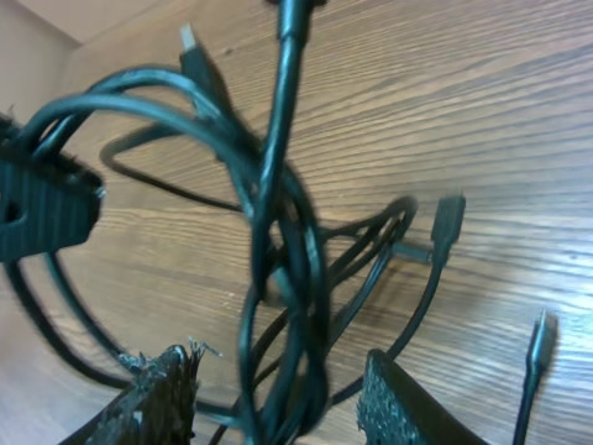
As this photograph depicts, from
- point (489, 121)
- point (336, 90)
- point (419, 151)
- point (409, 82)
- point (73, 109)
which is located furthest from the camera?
point (336, 90)

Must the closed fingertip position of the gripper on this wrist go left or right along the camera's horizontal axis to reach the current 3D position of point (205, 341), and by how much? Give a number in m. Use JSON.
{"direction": "left", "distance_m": 0.084}

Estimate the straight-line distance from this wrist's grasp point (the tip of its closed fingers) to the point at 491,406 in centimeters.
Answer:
19.2

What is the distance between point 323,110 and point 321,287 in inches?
11.46

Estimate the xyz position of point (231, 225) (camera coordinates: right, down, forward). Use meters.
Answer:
(-0.066, 0.003, 0.404)

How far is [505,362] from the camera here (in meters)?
0.234

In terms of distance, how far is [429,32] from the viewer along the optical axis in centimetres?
33.2

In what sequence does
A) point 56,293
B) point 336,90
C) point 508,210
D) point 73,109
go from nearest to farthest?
point 73,109 → point 508,210 → point 336,90 → point 56,293

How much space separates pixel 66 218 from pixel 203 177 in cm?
36.8

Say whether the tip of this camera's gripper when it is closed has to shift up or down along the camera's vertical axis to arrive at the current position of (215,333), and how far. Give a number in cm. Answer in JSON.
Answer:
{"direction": "down", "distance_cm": 7.0}

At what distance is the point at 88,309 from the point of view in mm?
524

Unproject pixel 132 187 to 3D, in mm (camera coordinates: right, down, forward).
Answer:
(-226, -49, 546)

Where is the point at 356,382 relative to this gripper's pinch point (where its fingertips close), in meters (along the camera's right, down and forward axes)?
(0.044, 0.077, 0.185)

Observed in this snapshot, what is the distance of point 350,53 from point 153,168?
0.298m

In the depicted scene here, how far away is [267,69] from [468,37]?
0.216 m

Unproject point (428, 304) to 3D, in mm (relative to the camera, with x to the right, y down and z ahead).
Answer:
(87, 54, 267)

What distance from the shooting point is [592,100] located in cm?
24.7

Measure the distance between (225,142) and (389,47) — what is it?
0.307 metres

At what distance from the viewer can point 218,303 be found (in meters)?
0.384

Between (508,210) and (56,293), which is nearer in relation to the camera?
(508,210)

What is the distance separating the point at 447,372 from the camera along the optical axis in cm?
25.0

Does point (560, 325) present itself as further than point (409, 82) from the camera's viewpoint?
No

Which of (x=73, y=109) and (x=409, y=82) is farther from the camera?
(x=409, y=82)

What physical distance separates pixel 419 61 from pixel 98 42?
0.741 meters

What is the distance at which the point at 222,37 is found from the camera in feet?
1.716

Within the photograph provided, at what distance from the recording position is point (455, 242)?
27.0cm

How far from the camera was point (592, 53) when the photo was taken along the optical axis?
255mm
